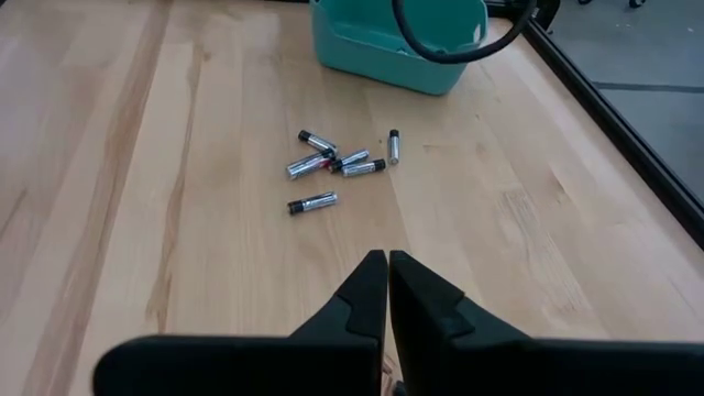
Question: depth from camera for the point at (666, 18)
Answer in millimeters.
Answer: In this image, the depth of the point at (666, 18) is roughly 3297 mm.

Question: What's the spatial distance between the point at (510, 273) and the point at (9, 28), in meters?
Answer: The direct distance between the point at (510, 273) and the point at (9, 28) works out to 0.593 m.

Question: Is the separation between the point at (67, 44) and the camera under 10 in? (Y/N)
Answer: N.

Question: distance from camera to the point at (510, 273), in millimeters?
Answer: The distance from the camera to the point at (510, 273) is 301 mm.

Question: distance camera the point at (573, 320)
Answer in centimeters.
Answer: Measured from the camera, the point at (573, 320) is 28.3 cm away.

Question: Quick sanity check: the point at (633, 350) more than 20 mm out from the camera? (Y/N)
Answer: Y.

